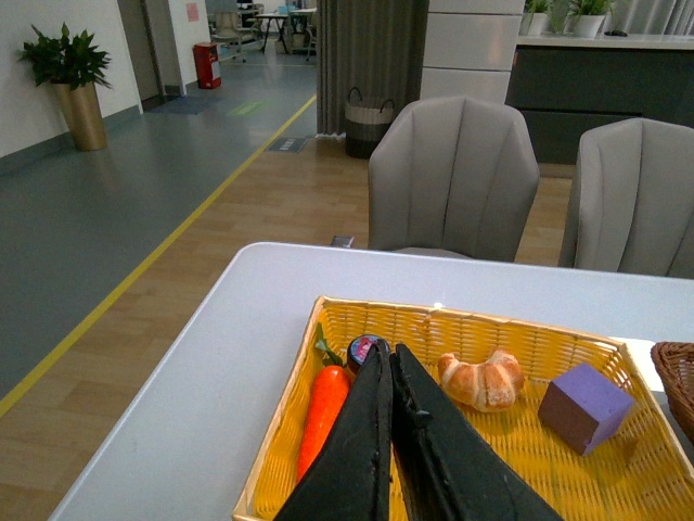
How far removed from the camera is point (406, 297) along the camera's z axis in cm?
70.4

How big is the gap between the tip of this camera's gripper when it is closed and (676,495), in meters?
0.431

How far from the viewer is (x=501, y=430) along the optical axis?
47.2 centimetres

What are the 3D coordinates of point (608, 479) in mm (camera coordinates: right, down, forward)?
(260, 211, 424)

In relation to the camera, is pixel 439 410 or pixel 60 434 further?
pixel 60 434

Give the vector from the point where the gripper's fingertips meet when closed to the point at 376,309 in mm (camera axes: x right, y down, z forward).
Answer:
(31, 35, 455)

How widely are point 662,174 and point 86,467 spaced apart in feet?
3.747

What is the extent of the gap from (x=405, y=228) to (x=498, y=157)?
0.271 metres

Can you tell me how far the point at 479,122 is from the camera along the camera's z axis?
0.986m

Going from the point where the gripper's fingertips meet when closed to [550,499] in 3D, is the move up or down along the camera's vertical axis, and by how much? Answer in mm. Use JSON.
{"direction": "down", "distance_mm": 200}

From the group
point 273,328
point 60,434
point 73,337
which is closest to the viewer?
point 273,328

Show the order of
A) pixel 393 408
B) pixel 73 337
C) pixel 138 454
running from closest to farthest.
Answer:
1. pixel 393 408
2. pixel 138 454
3. pixel 73 337

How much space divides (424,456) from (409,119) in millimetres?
1014

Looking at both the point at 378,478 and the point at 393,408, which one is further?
the point at 393,408

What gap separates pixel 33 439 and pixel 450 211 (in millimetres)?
1372

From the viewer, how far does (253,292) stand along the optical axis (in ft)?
2.347

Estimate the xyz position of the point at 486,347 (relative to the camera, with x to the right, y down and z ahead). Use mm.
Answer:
(176, 103, 543)

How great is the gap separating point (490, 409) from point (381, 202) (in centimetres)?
65.2

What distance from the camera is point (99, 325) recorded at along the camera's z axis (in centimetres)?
169.8

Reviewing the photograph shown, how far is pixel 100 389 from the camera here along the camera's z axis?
1432 mm

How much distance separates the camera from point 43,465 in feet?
3.972

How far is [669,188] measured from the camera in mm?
927

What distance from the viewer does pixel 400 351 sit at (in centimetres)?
9.5

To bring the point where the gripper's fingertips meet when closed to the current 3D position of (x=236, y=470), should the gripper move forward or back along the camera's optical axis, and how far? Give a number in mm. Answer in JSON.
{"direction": "forward", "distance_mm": 345}

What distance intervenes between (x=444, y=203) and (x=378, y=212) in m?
0.160

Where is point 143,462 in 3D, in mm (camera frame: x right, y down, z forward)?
(-215, 208, 455)

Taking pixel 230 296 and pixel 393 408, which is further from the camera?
pixel 230 296
